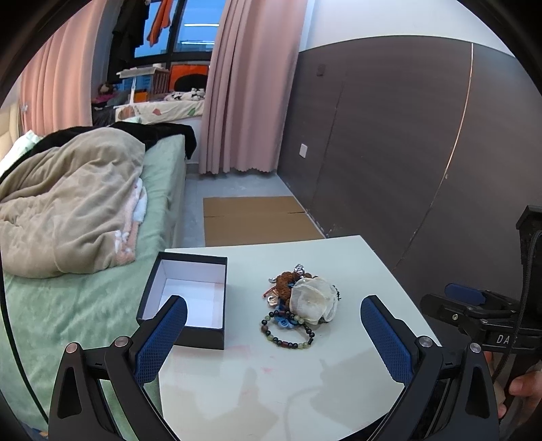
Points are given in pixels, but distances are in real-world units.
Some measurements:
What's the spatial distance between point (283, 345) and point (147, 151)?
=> 100.0 centimeters.
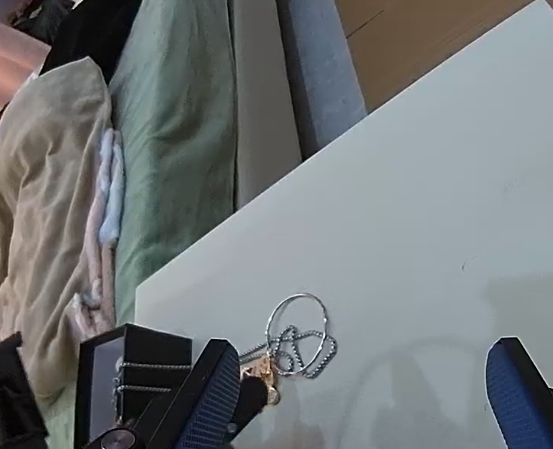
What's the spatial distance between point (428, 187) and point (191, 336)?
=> 22.6 centimeters.
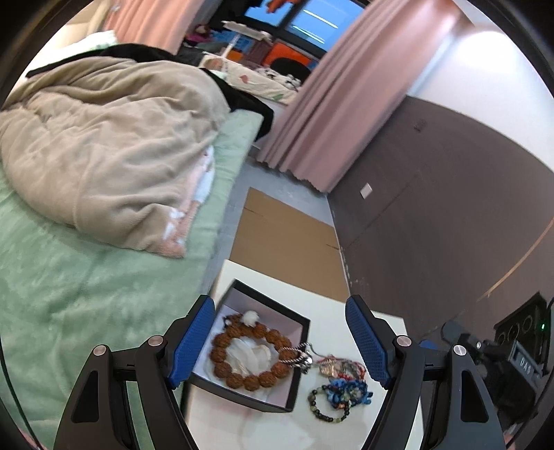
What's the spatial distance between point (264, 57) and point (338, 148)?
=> 133.0 centimeters.
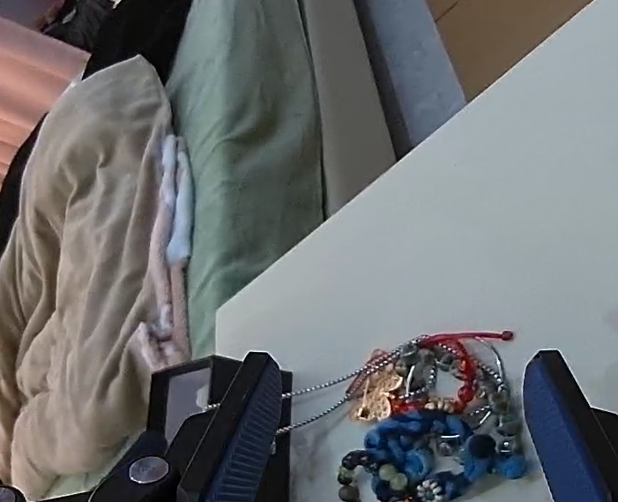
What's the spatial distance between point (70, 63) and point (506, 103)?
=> 191.5 centimeters.
